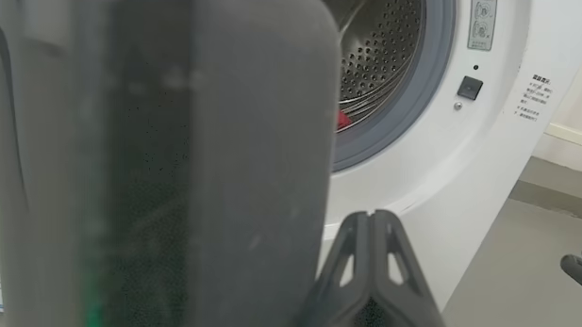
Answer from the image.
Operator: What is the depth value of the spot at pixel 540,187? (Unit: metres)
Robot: I'd estimate 1.321 m.
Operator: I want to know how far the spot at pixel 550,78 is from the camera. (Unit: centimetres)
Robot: Estimated at 42.7 cm.
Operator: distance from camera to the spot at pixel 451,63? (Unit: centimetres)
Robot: The depth is 44.8 cm.
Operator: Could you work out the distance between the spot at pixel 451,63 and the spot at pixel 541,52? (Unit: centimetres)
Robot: I'd say 8.9 cm.
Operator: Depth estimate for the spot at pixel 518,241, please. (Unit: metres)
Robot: Maybe 1.115 m.
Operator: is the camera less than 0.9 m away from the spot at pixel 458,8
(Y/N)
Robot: Y
